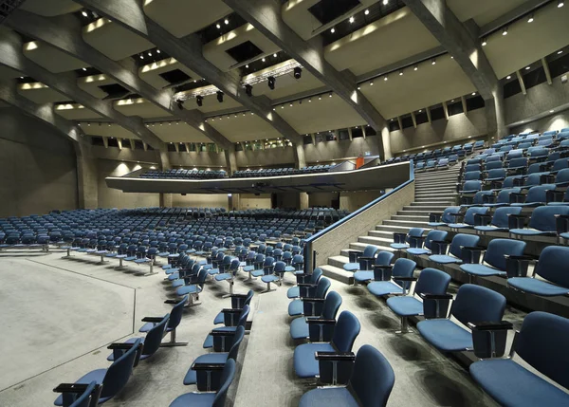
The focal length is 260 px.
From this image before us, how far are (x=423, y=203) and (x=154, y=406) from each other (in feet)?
26.2

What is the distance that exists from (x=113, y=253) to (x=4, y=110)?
18043 millimetres

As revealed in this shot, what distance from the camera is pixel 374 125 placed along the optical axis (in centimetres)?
1806

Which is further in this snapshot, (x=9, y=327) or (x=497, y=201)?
(x=497, y=201)

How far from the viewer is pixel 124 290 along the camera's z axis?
652 centimetres

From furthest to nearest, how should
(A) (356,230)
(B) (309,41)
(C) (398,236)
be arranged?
(B) (309,41)
(A) (356,230)
(C) (398,236)

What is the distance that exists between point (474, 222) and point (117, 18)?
573 inches

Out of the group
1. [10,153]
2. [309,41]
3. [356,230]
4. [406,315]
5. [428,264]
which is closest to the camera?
[406,315]

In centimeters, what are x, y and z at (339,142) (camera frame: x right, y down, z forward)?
(473, -518, 2203)

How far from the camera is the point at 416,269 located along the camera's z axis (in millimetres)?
4891

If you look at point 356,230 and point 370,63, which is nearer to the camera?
point 356,230

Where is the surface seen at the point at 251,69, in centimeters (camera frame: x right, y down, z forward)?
(-217, -886, 1711)

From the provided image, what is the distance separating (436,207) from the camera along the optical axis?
7.15 meters

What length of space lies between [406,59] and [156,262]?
1531cm

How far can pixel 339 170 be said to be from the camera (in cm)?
1678

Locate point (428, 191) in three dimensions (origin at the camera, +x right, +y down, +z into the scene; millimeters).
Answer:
(4843, -416, 8703)

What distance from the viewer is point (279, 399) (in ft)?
7.52

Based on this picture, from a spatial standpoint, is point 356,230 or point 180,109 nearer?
point 356,230

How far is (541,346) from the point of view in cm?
180

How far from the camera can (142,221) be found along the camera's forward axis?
1669 cm

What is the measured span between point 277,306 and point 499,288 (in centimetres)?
317

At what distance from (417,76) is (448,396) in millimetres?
16156

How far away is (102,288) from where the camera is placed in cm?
665
